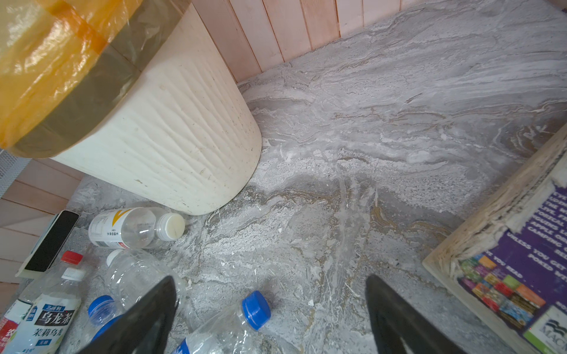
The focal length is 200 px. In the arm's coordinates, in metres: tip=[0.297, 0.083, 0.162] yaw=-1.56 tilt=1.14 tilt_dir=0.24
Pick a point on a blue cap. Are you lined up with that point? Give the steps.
Blue cap: at (255, 304)
Spot straight below the gripper: (330, 305)
Offset right in the image: about -0.070 m
Offset up in the image: about 0.002 m
Image right, in the arm's axes = (cos(yaw), sin(yaw)) = (cos(-1.56), sin(-1.56)) = (0.011, -1.000)
Image up, in the arm's axes = (-sin(yaw), cos(yaw)) = (1.000, 0.011)
Move = offset right * image right + offset up * image up = -0.070 * (0.011, -1.000) + 0.002 * (1.000, 0.011) = (0.001, 0.070) m
Target = tip + move = (0.297, 0.083) + (0.001, 0.070) = (0.298, 0.153) m
Distance to move = sqrt(0.001^2 + 0.070^2) = 0.070 m
Lined up (within 0.02 m)? 0.070 >= 0.02, so no
